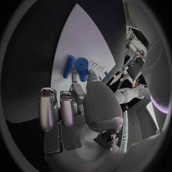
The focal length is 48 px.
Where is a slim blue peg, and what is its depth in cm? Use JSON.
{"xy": [68, 66], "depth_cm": 10.2}
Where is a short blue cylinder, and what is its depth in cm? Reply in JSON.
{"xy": [83, 69], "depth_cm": 11.0}
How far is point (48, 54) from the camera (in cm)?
7.2
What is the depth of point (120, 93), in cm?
34.2
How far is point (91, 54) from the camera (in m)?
0.13
